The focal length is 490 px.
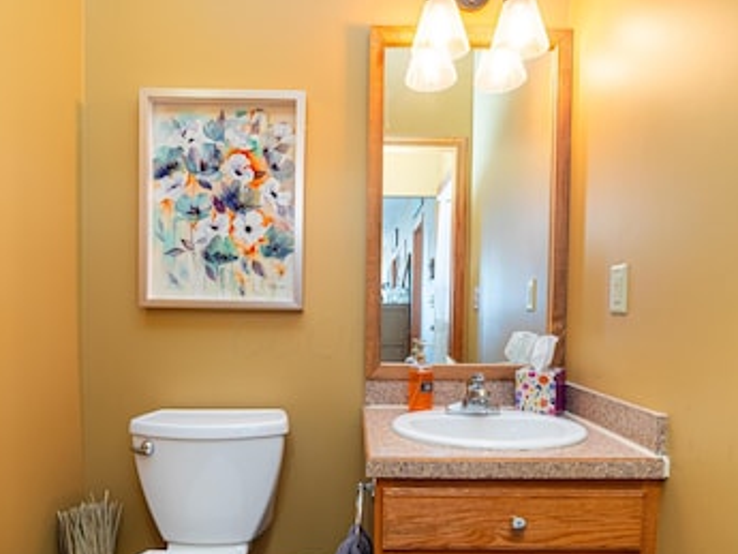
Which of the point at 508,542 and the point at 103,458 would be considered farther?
the point at 103,458

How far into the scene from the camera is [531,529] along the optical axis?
986mm

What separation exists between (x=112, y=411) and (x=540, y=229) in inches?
57.6

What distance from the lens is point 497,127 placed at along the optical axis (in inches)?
62.4

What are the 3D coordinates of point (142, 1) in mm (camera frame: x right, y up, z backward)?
(-699, 829, -1633)

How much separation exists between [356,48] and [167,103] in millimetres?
606

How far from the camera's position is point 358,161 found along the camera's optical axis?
160cm

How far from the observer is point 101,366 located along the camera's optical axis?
1531 mm

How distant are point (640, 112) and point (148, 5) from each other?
1448 mm

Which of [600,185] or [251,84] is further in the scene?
[251,84]

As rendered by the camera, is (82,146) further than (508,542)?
Yes

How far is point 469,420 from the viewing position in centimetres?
135

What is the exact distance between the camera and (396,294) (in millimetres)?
1540

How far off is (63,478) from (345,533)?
875 mm

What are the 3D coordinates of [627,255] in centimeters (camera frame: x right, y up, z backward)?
(62, 4, -121)

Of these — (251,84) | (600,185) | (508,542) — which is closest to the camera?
(508,542)

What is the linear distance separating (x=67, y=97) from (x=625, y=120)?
1.54 metres

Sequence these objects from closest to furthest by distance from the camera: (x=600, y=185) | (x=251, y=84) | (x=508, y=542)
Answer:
(x=508, y=542) → (x=600, y=185) → (x=251, y=84)

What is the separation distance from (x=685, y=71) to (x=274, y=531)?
1596mm

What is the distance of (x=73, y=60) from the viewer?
157 centimetres

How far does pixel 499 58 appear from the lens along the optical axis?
1532mm

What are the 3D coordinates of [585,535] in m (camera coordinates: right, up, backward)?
(0.46, -0.55, -0.99)

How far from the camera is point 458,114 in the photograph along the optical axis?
1.58 metres
